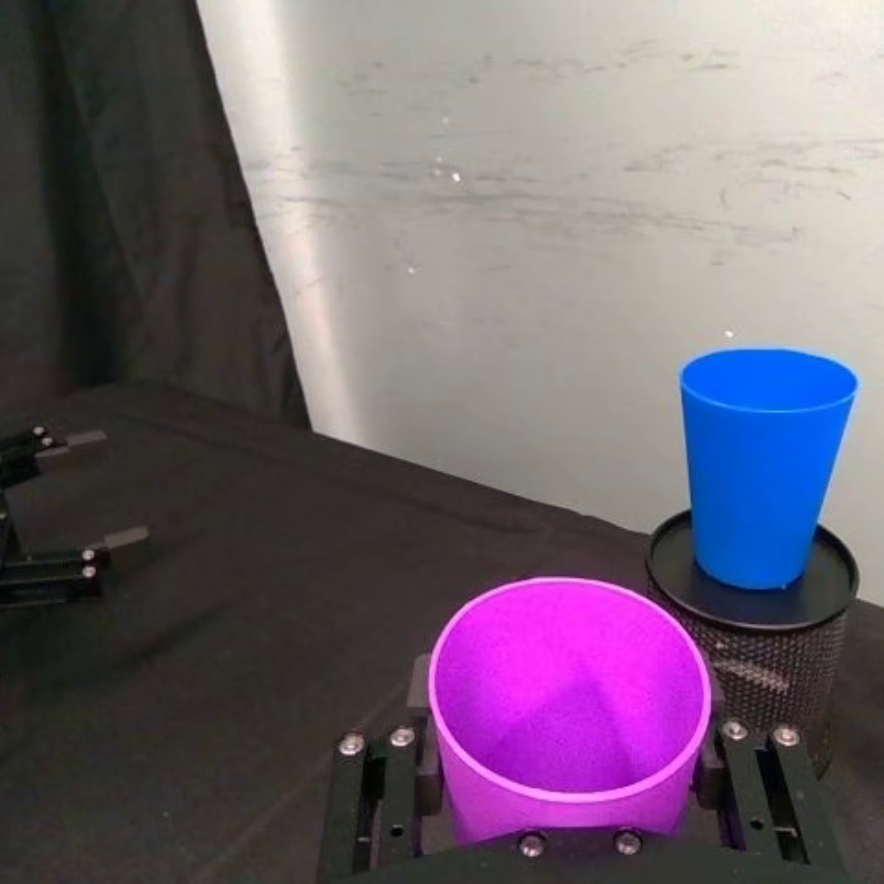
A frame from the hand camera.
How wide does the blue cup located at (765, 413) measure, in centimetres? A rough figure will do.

5 cm

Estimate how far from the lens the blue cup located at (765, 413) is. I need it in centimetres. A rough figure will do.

24 cm

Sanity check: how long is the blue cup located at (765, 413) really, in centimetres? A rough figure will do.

10 cm

